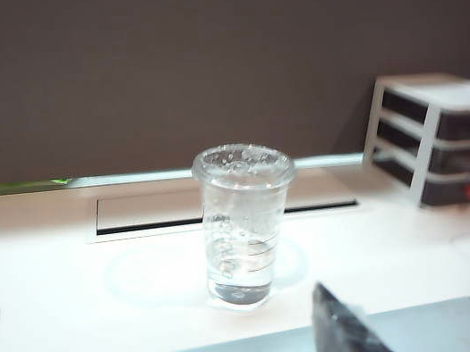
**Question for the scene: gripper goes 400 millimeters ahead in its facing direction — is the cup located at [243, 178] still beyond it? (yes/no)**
No.

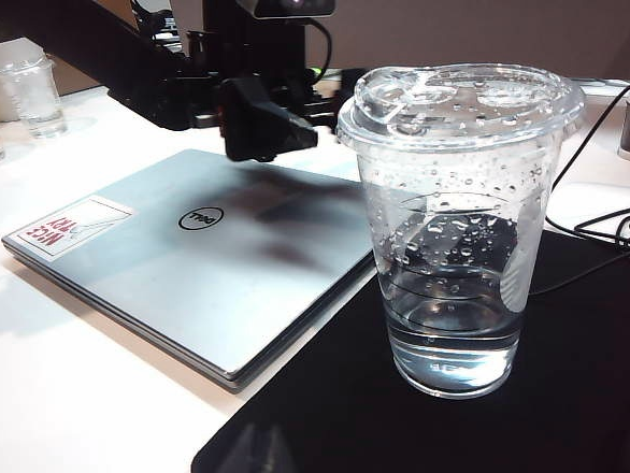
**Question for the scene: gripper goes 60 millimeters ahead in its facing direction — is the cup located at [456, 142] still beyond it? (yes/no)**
Yes.

